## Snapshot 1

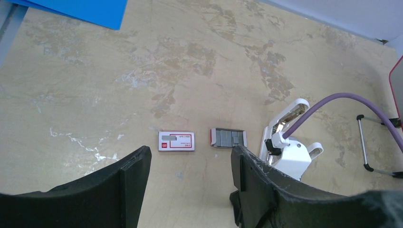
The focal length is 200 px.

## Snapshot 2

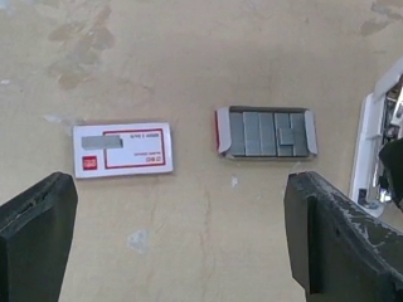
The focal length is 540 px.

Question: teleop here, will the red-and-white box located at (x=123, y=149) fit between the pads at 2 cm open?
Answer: No

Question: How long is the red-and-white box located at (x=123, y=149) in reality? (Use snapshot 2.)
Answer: 6.9 cm

